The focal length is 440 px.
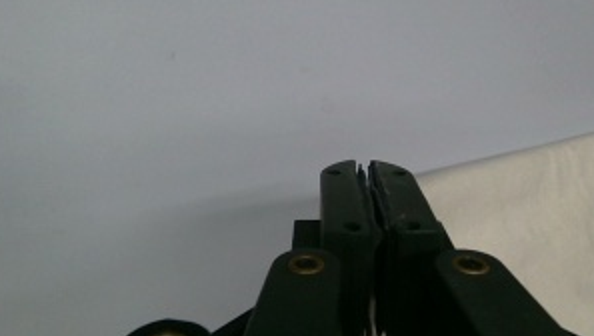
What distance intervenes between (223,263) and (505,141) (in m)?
0.14

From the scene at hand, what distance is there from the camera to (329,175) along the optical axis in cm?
11.1

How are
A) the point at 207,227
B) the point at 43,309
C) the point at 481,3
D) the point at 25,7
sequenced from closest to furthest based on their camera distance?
the point at 43,309 < the point at 207,227 < the point at 25,7 < the point at 481,3

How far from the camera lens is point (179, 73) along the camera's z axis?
0.571ft

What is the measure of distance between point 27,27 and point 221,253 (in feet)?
0.37

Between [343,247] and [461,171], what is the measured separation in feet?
0.37

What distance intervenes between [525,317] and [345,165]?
0.221 feet

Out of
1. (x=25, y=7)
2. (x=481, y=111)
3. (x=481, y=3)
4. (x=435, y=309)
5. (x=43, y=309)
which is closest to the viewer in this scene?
(x=435, y=309)

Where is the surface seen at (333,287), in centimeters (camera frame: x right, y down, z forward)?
(0.6, 1.9, 6.9)

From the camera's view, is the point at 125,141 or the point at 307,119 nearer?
the point at 125,141

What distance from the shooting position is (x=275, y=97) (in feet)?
0.58

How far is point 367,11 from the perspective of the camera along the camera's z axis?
0.22 metres

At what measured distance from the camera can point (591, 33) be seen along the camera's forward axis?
253mm

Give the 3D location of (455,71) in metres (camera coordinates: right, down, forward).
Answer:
(0.077, -0.047, 0.208)

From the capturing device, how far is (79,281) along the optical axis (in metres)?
0.13

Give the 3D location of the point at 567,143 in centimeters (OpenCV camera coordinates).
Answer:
(13.0, -1.2, 19.9)

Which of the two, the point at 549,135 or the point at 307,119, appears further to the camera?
the point at 549,135

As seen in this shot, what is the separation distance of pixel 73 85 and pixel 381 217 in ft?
0.41

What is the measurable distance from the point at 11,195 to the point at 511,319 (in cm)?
14.2

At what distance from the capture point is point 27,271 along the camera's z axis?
127 millimetres

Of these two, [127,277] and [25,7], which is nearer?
[127,277]

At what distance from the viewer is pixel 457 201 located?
0.556ft

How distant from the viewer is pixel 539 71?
0.22 m
